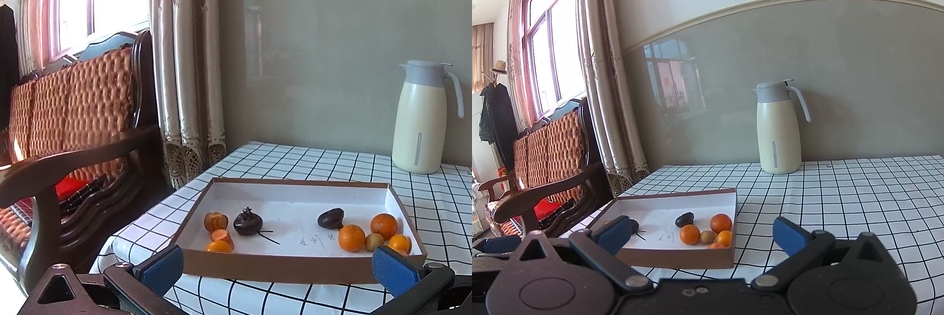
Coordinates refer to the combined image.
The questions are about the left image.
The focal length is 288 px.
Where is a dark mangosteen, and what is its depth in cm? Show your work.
Pixel: (247, 222)
Edges: (238, 215), (258, 233)
Span in the image = sqrt((258 - 238)**2 + (233 - 215)**2) = 27 px
Actual span ~ 4.0 cm
Depth = focal length * actual span / span in the image = 288 * 4.0 / 27 = 42.7 cm
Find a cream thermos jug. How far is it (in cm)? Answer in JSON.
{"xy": [420, 120], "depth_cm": 58.8}
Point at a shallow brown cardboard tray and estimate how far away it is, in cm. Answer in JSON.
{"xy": [279, 265], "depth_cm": 32.9}
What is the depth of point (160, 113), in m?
0.81
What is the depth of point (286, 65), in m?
0.77
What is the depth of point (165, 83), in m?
0.75
